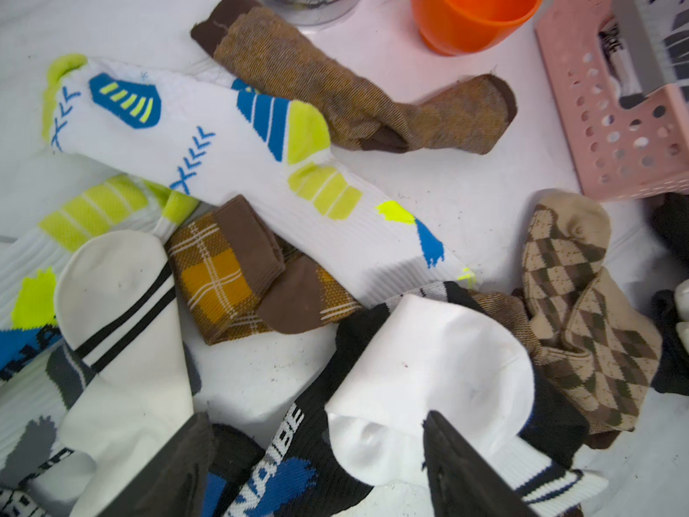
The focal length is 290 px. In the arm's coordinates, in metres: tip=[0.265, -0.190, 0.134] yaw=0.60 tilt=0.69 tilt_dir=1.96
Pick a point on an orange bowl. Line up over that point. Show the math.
Orange bowl: at (460, 26)
Where the gripper would land: (277, 367)
Offset right in the image ≈ 0.135 m
Offset up in the image ≈ 0.247 m
Image right, in the arm's axes = (cos(yaw), sin(yaw)) = (cos(0.60), sin(0.60)) = (0.825, 0.565)
Image up, in the arm's axes = (-sin(yaw), cos(yaw)) = (-0.565, 0.825)
Move = offset right * image right + offset up * image up = 0.135 * (0.825, 0.565) + 0.247 * (-0.565, 0.825) = (-0.028, 0.280) m
New position = tip + move = (0.265, -0.190) + (-0.028, 0.280) = (0.237, 0.090) m
Distance to move = sqrt((-0.028)^2 + 0.280^2) = 0.281 m
Lined up already (within 0.02 m)? 0.281 >= 0.02, so no
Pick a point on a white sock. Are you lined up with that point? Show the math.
White sock: at (212, 141)
Where the gripper would land: (277, 367)
Offset right in the image ≈ -0.051 m
Offset up in the image ≈ 0.149 m
Image right, in the arm's axes = (cos(yaw), sin(yaw)) = (cos(0.60), sin(0.60)) = (0.825, 0.565)
Image up, in the arm's axes = (-sin(yaw), cos(yaw)) = (-0.565, 0.825)
Move = offset right * image right + offset up * image up = -0.051 * (0.825, 0.565) + 0.149 * (-0.565, 0.825) = (-0.126, 0.094) m
New position = tip + move = (0.265, -0.190) + (-0.126, 0.094) = (0.139, -0.096) m
Distance to move = sqrt((-0.126)^2 + 0.094^2) = 0.157 m
Lined up (within 0.02 m)? 0.157 >= 0.02, so no
